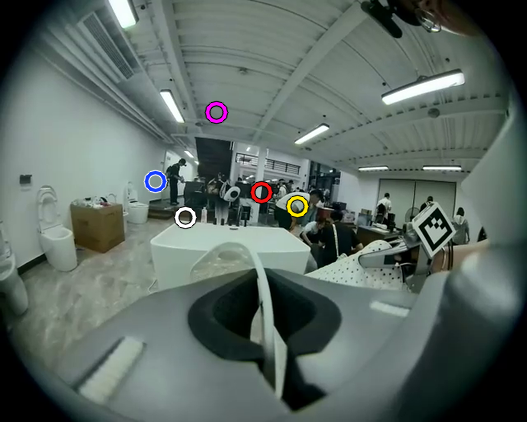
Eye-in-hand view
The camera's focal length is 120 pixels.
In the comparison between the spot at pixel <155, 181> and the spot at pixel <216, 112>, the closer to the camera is the spot at pixel <216, 112>.
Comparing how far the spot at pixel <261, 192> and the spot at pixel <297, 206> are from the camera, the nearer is the spot at pixel <297, 206>.
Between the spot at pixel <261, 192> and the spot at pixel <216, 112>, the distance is 2.90 m.
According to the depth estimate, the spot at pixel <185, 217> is 3.71 m from the camera.
